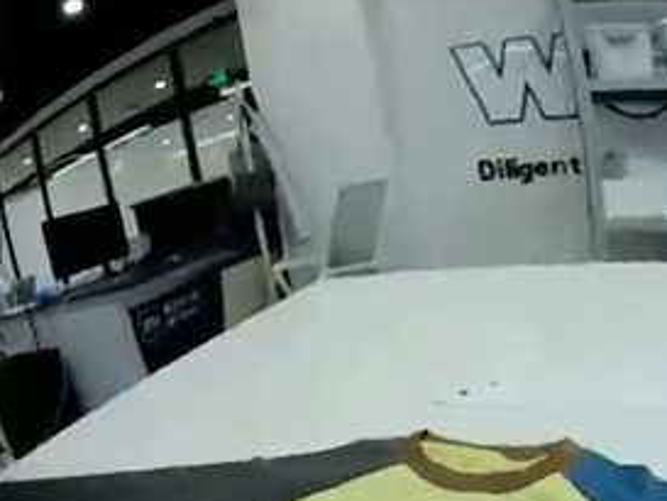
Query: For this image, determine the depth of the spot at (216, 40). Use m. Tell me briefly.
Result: The camera is separated from the spot at (216, 40) by 3.603 m.
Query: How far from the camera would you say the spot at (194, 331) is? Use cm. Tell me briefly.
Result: Looking through the camera, the spot at (194, 331) is about 239.5 cm away.
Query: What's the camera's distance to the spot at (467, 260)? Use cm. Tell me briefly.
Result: The spot at (467, 260) has a depth from the camera of 271.6 cm.
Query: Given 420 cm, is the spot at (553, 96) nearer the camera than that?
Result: Yes.
